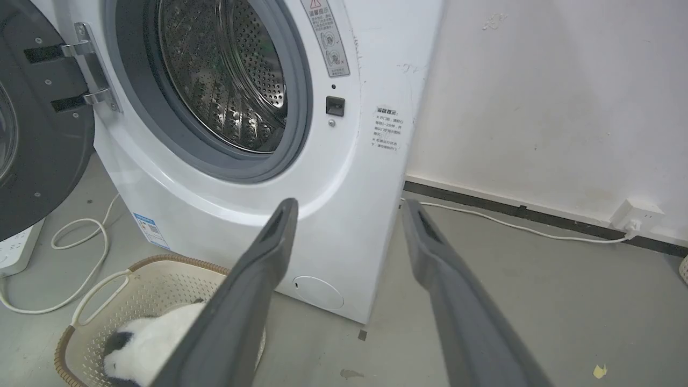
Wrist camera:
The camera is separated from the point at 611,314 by 24.5 in.
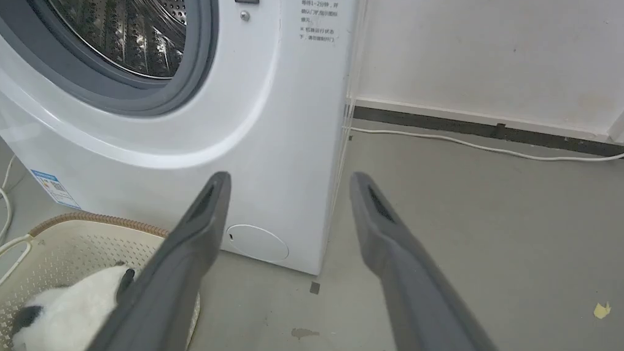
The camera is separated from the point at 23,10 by 13.8 in.
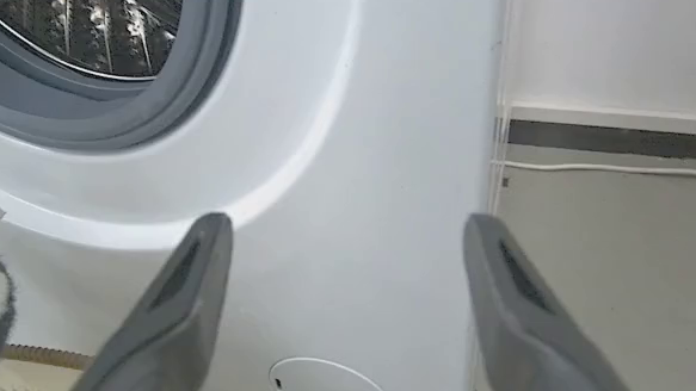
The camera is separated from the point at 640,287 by 27.1 in.
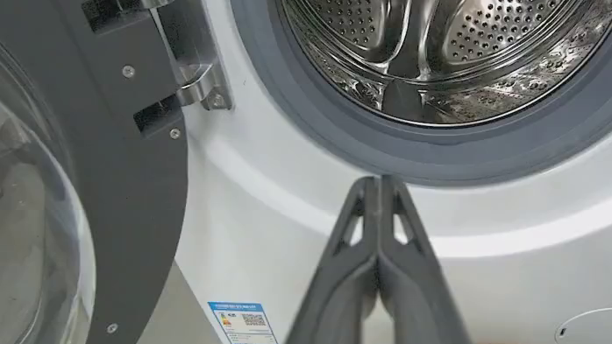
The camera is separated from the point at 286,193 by 17.4 in.
